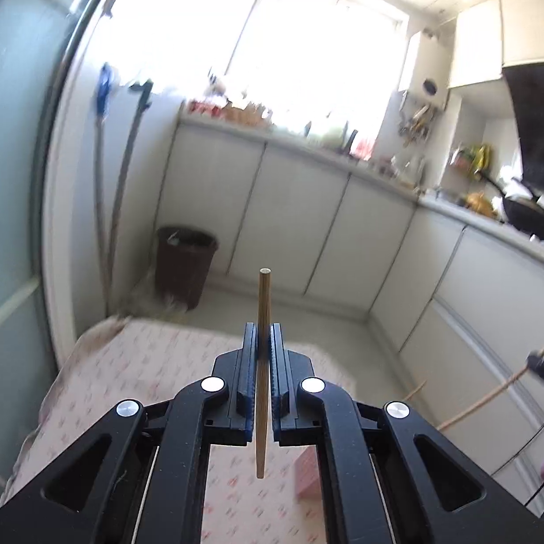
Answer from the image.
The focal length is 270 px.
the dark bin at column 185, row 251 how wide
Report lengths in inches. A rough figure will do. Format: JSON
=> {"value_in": 8}
